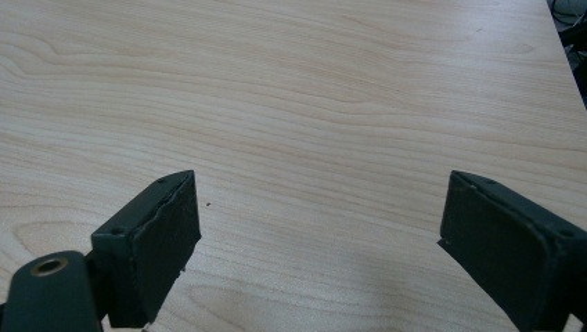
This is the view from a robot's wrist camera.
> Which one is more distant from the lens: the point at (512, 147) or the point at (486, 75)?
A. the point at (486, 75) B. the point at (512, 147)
A. the point at (486, 75)
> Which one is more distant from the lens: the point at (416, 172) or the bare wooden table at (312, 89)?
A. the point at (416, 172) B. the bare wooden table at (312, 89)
B. the bare wooden table at (312, 89)
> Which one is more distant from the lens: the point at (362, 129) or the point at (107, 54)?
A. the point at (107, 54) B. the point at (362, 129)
A. the point at (107, 54)
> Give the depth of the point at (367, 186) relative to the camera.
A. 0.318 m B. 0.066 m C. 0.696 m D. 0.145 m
D. 0.145 m
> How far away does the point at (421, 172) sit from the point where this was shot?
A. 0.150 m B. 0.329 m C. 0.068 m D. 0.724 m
A. 0.150 m
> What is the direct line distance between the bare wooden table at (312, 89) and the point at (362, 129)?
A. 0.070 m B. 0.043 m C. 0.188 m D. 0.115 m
B. 0.043 m
